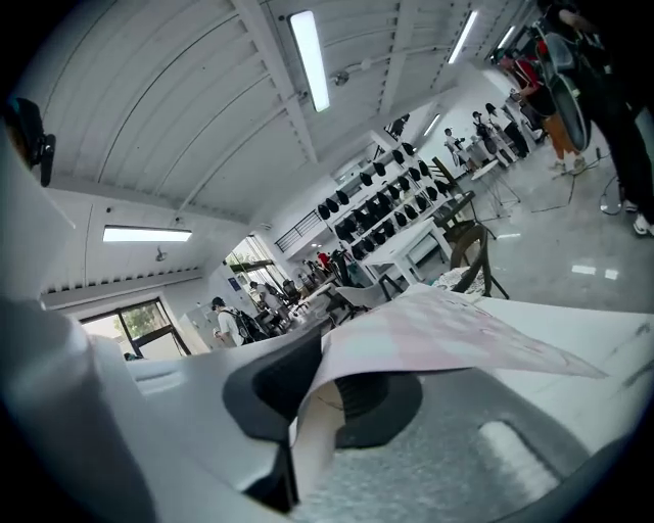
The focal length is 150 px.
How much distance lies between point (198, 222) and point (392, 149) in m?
3.263

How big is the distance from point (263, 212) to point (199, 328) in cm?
241.3

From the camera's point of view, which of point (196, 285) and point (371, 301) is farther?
point (196, 285)

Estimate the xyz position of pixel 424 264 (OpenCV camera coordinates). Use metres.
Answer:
(1.463, 0.165, 2.182)

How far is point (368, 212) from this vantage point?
2234mm

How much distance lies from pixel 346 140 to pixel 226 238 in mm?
3107

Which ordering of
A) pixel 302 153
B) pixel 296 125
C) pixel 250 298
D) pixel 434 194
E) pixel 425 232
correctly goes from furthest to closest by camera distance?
pixel 250 298, pixel 302 153, pixel 434 194, pixel 296 125, pixel 425 232

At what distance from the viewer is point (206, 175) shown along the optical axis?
1434 millimetres

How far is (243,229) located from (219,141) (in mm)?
1842

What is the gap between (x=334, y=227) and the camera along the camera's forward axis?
2193 millimetres

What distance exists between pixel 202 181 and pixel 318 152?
6.662 ft

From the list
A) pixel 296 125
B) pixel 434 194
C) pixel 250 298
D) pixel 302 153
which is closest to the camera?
pixel 296 125

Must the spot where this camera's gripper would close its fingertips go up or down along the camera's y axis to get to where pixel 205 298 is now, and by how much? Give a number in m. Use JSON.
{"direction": "down", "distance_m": 0.958}

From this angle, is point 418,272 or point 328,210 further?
point 328,210

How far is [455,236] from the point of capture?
1391 millimetres

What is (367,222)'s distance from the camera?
7.356 feet

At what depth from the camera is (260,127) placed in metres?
1.437

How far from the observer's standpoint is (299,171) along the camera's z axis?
2756mm

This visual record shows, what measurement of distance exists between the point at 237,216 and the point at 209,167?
1255 mm

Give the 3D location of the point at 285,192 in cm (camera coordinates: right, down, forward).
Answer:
(-88.6, -119.9, 284.1)

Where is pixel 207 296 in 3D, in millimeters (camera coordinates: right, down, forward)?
(-2776, 979, 2871)

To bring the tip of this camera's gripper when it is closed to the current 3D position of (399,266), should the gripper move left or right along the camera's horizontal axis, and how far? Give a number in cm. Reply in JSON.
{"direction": "right", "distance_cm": 53.1}

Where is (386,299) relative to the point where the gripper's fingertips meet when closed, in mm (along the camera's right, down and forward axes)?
(493, 349, 1154)

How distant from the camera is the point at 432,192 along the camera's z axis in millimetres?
2001

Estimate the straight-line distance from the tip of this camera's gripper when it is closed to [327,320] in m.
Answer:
2.633

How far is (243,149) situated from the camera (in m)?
1.576
